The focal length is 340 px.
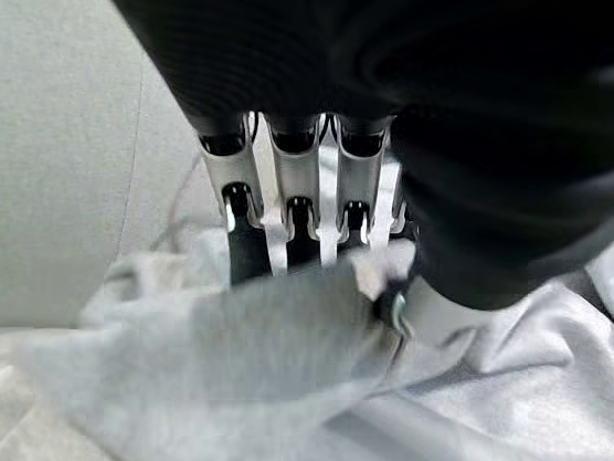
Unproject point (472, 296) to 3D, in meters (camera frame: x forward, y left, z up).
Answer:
(0.090, -0.044, -0.018)

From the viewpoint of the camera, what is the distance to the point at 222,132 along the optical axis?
104 mm

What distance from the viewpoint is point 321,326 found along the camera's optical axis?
0.410 feet

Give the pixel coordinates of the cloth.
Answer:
(237, 351)

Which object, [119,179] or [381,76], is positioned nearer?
[381,76]

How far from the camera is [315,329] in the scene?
0.125 m

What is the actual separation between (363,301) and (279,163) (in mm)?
64

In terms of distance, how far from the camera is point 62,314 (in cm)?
32.2

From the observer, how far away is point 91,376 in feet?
0.441

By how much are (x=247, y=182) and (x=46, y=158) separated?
8.32 inches

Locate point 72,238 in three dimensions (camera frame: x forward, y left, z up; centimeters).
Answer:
(29.5, 19.2, -0.7)

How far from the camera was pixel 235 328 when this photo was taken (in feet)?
0.418

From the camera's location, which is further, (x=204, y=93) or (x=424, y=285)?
(x=424, y=285)

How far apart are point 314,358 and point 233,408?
35mm

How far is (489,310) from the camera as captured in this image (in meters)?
0.092

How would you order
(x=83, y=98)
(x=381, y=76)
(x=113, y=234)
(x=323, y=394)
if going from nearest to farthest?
(x=381, y=76), (x=323, y=394), (x=83, y=98), (x=113, y=234)

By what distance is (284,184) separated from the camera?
0.149m

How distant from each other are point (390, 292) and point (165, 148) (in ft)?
0.843
